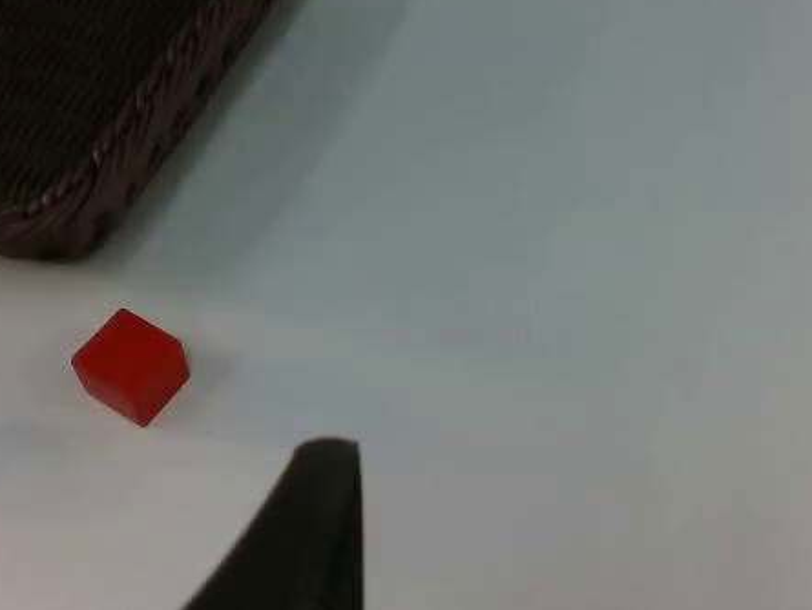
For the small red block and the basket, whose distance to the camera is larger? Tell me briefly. The basket is the farther one.
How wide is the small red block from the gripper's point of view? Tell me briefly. Somewhere near 0.036 metres.
